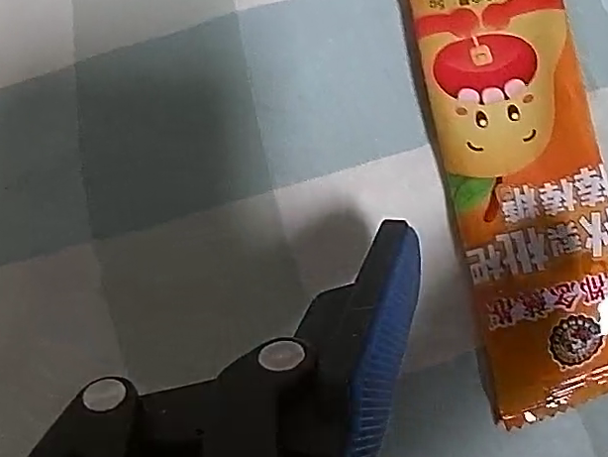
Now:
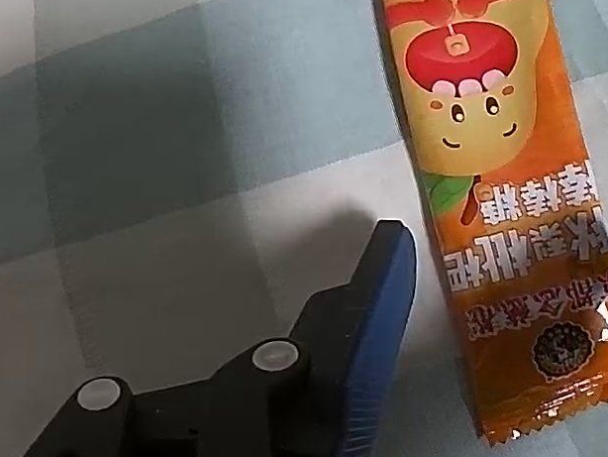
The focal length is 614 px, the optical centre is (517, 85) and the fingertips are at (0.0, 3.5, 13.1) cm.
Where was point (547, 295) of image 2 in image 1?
[562, 289]
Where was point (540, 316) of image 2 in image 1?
[555, 308]
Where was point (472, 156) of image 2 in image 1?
[494, 159]
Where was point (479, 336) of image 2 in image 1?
[499, 326]
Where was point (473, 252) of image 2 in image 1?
[494, 247]
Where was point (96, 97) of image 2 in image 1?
[135, 99]
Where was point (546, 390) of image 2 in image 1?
[560, 378]
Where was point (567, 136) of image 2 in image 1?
[583, 141]
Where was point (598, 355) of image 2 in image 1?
out of view
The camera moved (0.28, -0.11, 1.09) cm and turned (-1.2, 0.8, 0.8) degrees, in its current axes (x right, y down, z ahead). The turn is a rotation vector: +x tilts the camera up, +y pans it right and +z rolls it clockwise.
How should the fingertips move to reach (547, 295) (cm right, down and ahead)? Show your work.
Same point in image 1: (562, 289)
Lens distortion: small
Without the rotation = (562, 289) rotated by (1.2, -0.8, -0.8) degrees = (556, 274)
Shift in y = 274 − 295 = -21 px
Pixels from centre = 274 − 85 = 189 px
Depth = (focal length × move down − pixels from centre × move ahead) / shift = (614 × (-0.11) − 189 × 1.09) / (-21) = (-67.54 − 206.01) / (-21) = -273.55 / (-21) = 13.0 cm
Right of the camera ≈ 0.7 cm
Down from the camera ≈ 4.6 cm
From the fingertips = (right, down, depth) − fingertips = (0.7, 4.6, 13.0) − (0.0, 3.5, 13.1) = (0.7, 1.1, -0.1) cm
Is that point where the fingertips would close? maybe
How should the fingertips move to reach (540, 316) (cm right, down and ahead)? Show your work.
Same point in image 1: (555, 308)
Lens distortion: small
Without the rotation = (555, 308) rotated by (1.2, -0.8, -0.8) degrees = (549, 293)
Shift in y = 293 − 316 = -23 px
Pixels from centre = 293 − 85 = 208 px
Depth = (focal length × move down − pixels from centre × move ahead) / shift = (614 × (-0.11) − 208 × 1.09) / (-23) = (-67.54 − 226.72) / (-23) = -294.26 / (-23) = 12.8 cm
Right of the camera ≈ 0.5 cm
Down from the camera ≈ 5.1 cm
From the fingertips = (right, down, depth) − fingertips = (0.5, 5.1, 12.8) − (0.0, 3.5, 13.1) = (0.5, 1.6, -0.3) cm
Is that point where the fingertips would close? maybe
